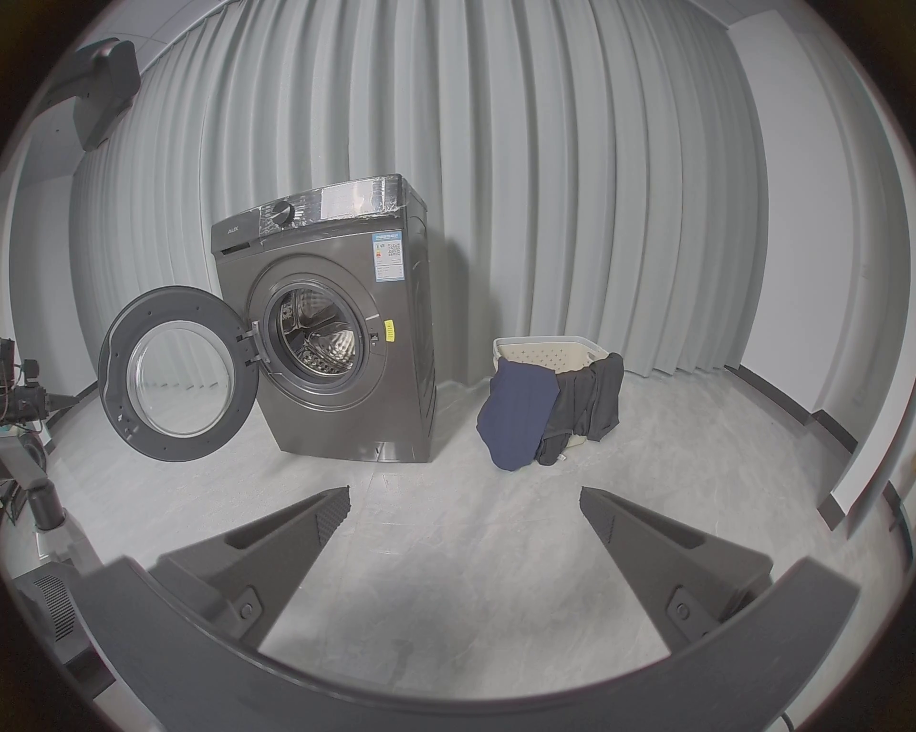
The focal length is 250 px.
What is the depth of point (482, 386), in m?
1.28
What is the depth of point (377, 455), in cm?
78.3
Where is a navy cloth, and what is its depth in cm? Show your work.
Location: (513, 415)
Edge pixels: (484, 403), (545, 426)
Size in pixels = √((545 − 484)² + (426 − 403)²) = 65 px
True size ≈ 19.6 cm
Depth = focal length × true size ÷ size in pixels = 250 × 19.6 ÷ 65 = 75.4 cm
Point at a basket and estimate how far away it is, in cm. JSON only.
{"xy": [561, 354], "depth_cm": 94.1}
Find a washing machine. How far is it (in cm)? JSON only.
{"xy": [319, 326], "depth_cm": 90.4}
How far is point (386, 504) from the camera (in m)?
0.67
